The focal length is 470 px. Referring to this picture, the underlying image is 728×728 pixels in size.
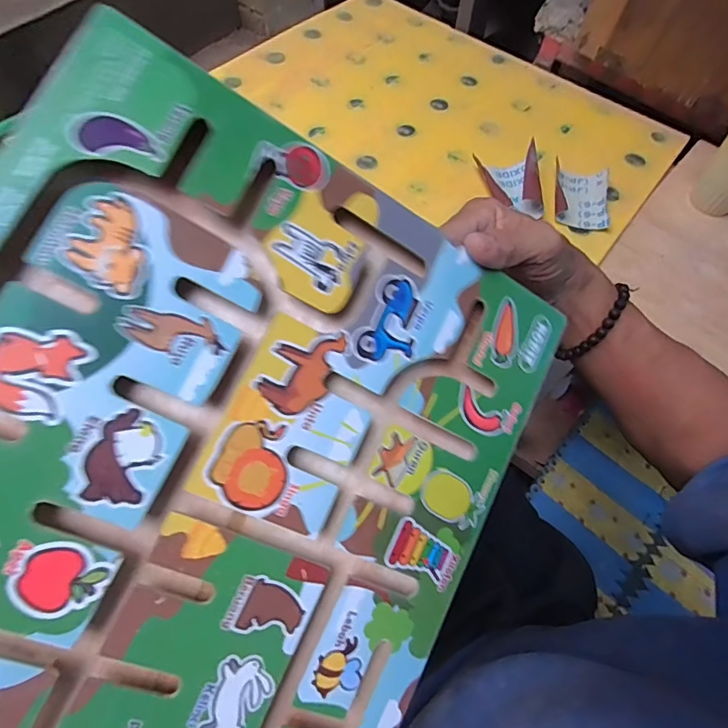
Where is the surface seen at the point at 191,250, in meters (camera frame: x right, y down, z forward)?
(-0.083, -0.055, 0.231)

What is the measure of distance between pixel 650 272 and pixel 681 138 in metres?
0.275

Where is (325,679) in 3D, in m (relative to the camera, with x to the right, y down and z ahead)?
(-0.020, 0.169, 0.246)

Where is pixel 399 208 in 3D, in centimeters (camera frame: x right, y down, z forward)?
(2.1, -8.7, 26.4)

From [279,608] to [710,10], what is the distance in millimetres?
786

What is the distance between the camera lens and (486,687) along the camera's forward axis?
0.358m

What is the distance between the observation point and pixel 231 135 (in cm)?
23.8

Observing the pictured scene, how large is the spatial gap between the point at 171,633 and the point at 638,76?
82.6 centimetres

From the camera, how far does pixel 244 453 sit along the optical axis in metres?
0.235

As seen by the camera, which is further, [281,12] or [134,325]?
[281,12]

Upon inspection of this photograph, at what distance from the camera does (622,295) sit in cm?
34.6

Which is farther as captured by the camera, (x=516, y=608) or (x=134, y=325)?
(x=516, y=608)

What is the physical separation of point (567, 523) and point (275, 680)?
0.652 m

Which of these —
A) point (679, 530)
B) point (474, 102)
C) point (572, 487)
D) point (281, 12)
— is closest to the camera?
point (679, 530)

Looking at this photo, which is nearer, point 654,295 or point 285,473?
point 285,473

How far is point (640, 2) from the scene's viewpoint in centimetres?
58.9

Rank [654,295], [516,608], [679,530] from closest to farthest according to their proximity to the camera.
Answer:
[679,530], [516,608], [654,295]

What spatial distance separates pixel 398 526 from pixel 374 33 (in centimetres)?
81.8

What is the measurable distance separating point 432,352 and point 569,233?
0.389 meters

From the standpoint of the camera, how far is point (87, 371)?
8.53 inches

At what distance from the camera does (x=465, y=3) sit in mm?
851

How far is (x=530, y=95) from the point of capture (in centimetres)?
70.2

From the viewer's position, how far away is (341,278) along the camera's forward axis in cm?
25.3
